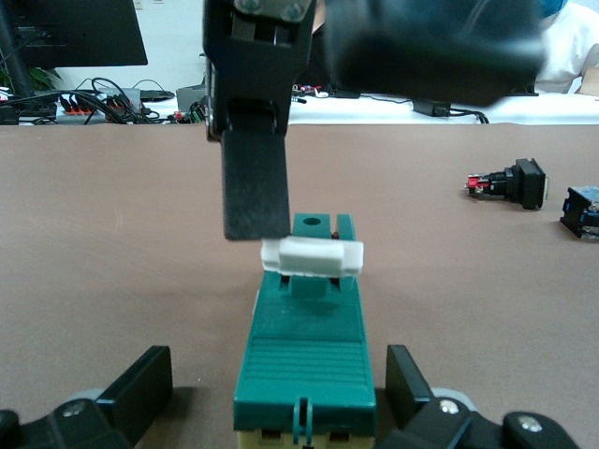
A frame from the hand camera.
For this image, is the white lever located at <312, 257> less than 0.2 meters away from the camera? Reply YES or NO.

YES.

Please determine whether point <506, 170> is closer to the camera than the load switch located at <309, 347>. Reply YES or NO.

NO.

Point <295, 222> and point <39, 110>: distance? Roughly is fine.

0.89 meters.

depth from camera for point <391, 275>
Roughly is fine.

0.22 meters.

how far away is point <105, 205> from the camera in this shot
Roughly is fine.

0.33 meters.

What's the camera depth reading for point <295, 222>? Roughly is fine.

0.18 meters.

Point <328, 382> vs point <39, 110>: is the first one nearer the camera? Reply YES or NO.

YES.

